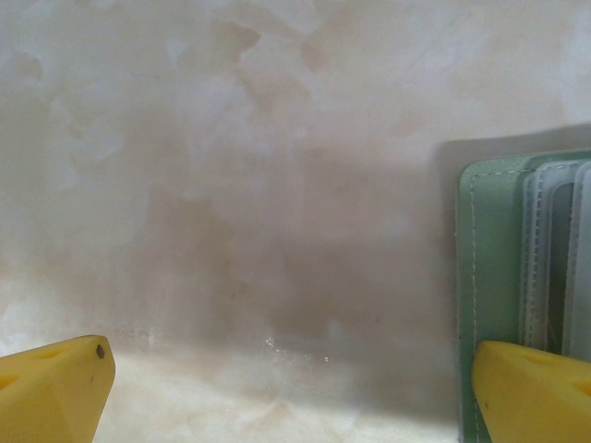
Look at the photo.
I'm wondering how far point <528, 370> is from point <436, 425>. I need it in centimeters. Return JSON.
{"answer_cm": 3.9}
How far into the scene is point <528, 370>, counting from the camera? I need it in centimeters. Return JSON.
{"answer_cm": 7.4}
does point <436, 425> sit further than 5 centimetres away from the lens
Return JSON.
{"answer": true}
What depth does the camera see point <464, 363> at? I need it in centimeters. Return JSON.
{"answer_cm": 9.6}
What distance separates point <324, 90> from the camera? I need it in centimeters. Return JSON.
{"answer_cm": 9.5}
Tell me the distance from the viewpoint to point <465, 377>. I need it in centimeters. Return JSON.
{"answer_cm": 9.7}
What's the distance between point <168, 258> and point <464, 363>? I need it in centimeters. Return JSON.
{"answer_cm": 8.9}
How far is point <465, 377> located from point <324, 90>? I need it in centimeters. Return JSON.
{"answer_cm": 8.5}
